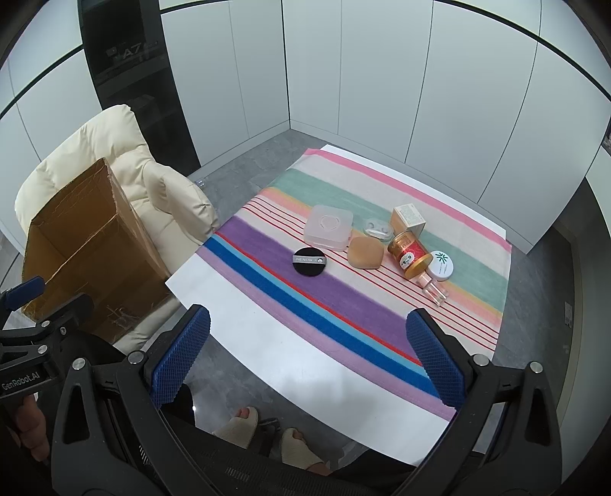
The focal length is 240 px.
[request] How far into the scene is the black round puff @ (309,260), counting from the camera? Answer in millimeters.
[reply] 382
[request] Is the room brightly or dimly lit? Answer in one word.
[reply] Brightly
[request] Work out how far the little carton @ (408,218) is from the camera's viewpoint. Answer in millimeters.
[reply] 385
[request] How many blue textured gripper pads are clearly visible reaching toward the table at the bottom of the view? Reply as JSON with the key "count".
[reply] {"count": 2}
[request] Kindly provide the distance between the spot @ (440,264) and the surface at (408,269). Answer in millimeters.
[reply] 81
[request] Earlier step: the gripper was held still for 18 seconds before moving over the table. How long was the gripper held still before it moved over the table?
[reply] 18 seconds
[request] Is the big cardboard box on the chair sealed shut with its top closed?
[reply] No, its top is open.
